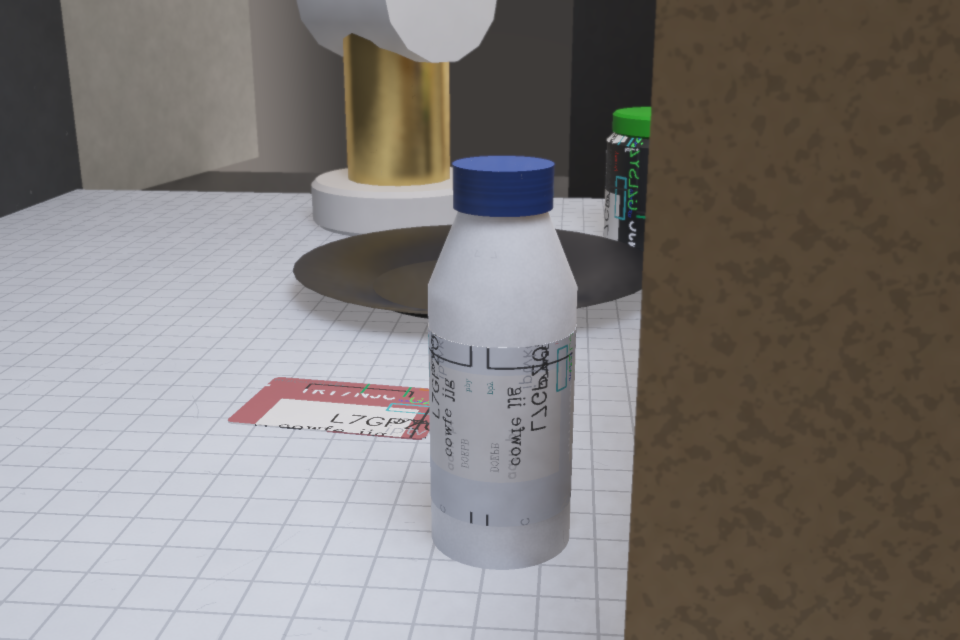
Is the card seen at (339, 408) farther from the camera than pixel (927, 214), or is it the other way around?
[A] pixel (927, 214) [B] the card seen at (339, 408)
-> [B] the card seen at (339, 408)
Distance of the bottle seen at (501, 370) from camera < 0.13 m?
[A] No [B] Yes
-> [A] No
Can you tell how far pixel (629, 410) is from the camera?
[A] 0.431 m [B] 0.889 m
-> [A] 0.431 m
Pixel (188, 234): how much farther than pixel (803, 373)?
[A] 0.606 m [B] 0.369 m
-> [A] 0.606 m
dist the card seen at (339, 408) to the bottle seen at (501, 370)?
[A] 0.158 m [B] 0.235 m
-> [A] 0.158 m
